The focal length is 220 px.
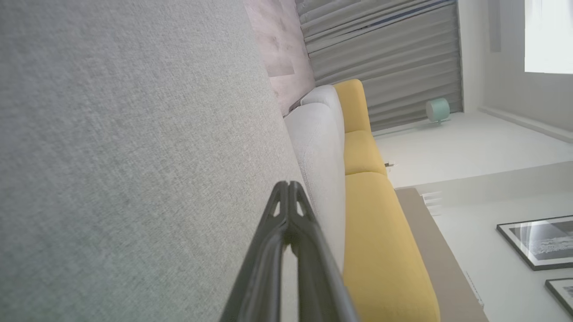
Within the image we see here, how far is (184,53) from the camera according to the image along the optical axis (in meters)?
0.186

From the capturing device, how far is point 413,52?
306.9 cm

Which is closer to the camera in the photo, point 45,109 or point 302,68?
point 45,109

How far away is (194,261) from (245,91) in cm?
20.9

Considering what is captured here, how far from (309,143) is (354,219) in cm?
65.1

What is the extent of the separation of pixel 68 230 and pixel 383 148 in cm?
308.8

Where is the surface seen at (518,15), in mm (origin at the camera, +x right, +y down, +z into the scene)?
(2498, -1674, 2158)

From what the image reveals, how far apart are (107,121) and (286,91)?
1.860m

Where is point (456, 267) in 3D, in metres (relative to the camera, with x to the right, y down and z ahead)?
(0.896, 0.512, 1.113)

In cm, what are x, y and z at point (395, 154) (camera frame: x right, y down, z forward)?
(129.8, -18.7, 258.0)

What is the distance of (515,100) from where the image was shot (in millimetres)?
2457

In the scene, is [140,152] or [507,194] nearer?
[140,152]

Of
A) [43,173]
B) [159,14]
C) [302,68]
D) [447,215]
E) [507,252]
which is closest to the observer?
[43,173]

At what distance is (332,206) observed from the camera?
0.818m

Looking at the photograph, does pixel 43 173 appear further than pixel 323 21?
No

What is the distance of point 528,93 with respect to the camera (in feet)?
7.370

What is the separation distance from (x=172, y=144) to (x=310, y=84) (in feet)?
10.430

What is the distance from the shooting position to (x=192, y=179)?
0.168 m

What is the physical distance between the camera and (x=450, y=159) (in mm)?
2090

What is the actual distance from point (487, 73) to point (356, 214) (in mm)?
3267

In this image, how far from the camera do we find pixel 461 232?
64.09 inches

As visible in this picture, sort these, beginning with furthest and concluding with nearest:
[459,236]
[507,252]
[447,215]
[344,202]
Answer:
[447,215] → [459,236] → [507,252] → [344,202]

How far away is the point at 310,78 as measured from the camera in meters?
3.093
